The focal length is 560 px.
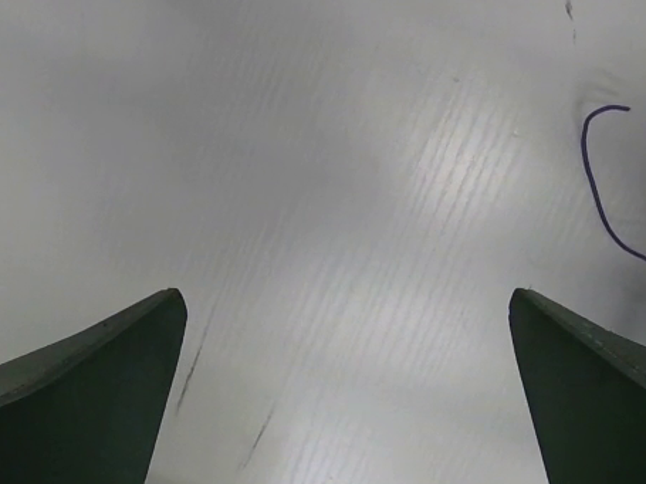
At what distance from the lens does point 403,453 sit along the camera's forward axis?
10.85 inches

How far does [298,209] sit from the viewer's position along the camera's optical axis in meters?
0.235

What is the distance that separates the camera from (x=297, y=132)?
226 millimetres

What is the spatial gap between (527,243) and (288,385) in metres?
0.127

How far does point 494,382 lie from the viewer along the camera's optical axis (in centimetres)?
26.4

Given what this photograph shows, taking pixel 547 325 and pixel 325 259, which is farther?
pixel 325 259

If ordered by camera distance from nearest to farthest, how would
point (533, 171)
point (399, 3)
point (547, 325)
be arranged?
point (547, 325) < point (399, 3) < point (533, 171)

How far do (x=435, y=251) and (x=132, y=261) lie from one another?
13.1cm

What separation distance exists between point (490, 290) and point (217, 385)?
13.3 centimetres

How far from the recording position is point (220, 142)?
22.6 cm

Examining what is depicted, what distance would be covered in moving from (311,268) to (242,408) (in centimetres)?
7.8

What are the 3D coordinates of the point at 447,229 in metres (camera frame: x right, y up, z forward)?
(0.053, 0.005, 0.239)

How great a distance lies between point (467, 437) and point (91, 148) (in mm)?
218

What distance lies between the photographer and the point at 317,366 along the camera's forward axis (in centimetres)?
25.9

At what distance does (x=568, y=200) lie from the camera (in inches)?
9.31

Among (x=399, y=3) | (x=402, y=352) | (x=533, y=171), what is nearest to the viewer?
(x=399, y=3)

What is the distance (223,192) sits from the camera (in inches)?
9.16

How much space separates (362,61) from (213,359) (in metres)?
0.147

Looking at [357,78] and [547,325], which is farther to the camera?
[357,78]

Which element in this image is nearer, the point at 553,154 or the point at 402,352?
the point at 553,154

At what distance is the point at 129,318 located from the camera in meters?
0.121

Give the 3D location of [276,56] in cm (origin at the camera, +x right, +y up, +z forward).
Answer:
(-1.9, 7.2, 21.6)

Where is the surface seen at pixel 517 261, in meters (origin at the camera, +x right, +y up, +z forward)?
(0.085, -0.009, 0.245)
